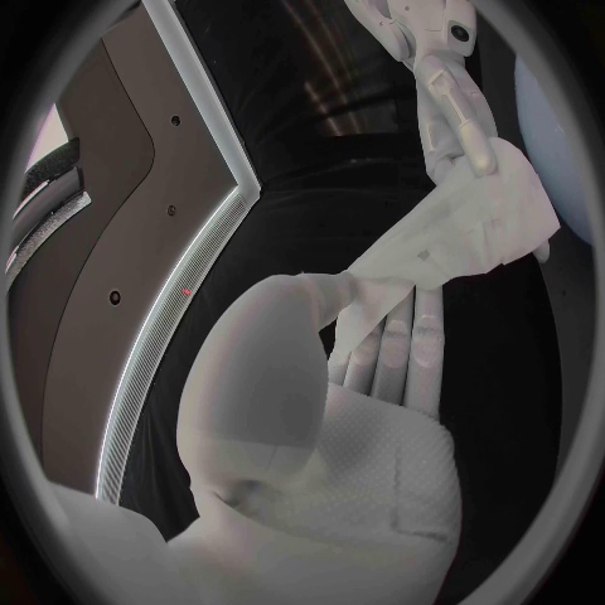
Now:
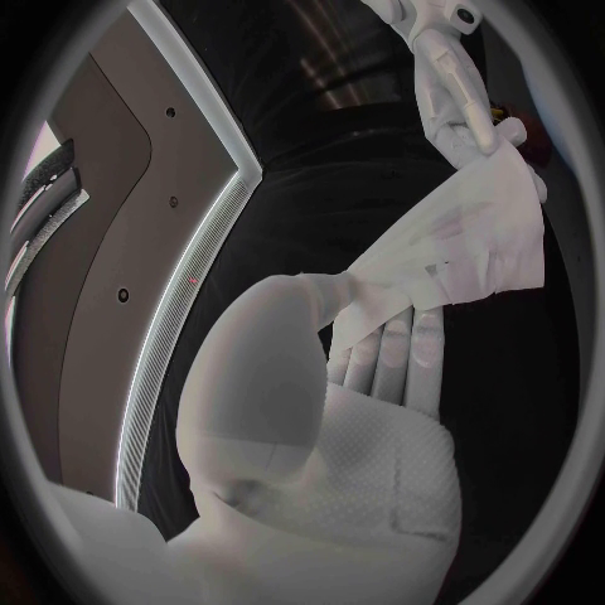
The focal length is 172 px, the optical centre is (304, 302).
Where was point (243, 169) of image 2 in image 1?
[243, 185]
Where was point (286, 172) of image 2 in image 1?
[284, 192]
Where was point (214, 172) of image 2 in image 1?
[214, 185]
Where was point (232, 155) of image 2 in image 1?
[232, 171]
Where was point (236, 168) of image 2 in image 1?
[235, 183]
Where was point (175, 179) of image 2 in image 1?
[175, 188]
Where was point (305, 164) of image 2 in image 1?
[303, 187]
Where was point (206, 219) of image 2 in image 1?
[202, 232]
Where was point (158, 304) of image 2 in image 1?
[149, 311]
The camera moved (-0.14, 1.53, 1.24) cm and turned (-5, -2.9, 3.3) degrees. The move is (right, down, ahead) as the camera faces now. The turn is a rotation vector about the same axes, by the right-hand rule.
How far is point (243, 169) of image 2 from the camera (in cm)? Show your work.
In image 1: (243, 185)
Lens distortion: too large to triangulate
Depth by eye: about 122.4 cm
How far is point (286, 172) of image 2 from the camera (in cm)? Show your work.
In image 1: (284, 192)
Lens distortion: too large to triangulate
Depth by eye: about 121.1 cm
